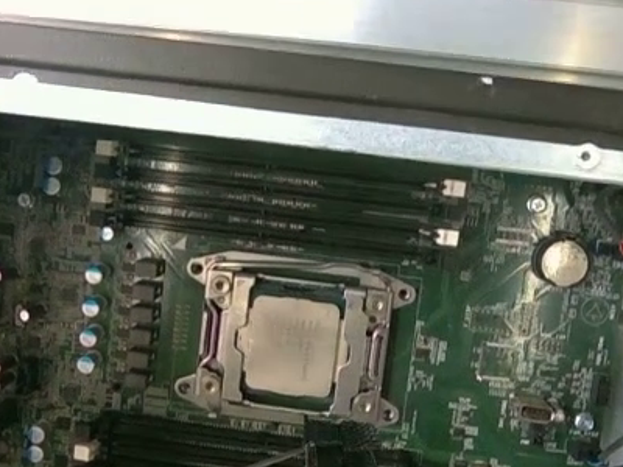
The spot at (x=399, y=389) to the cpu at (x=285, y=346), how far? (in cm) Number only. 5.7
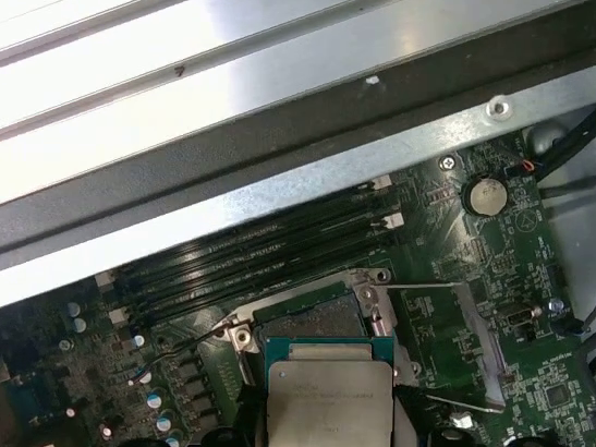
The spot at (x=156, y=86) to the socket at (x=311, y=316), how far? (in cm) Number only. 16.2
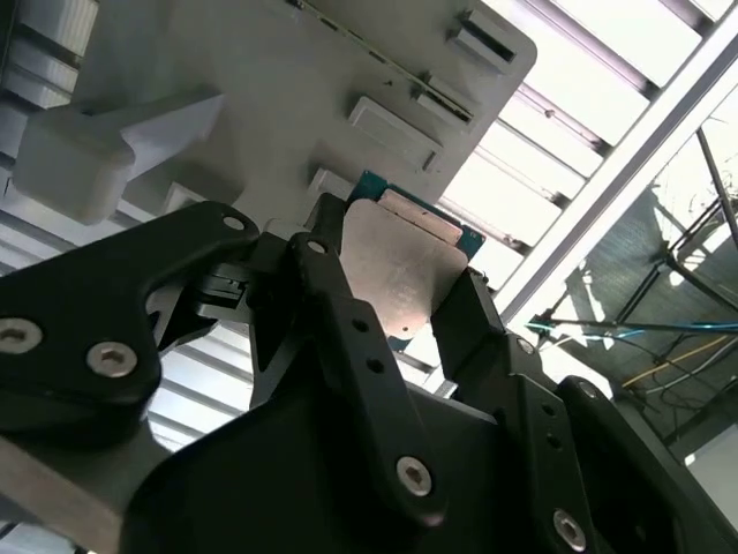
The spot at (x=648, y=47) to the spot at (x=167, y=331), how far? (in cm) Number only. 29.4
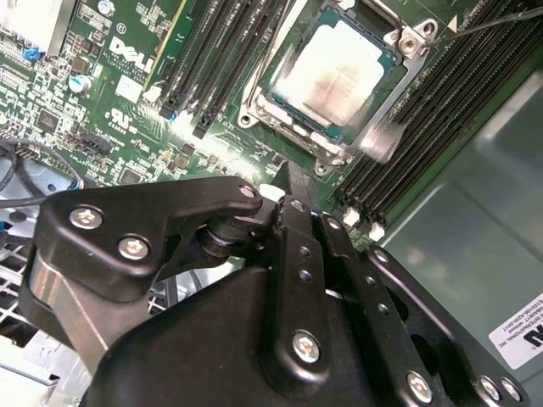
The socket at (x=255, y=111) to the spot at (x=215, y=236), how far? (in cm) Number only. 10.6
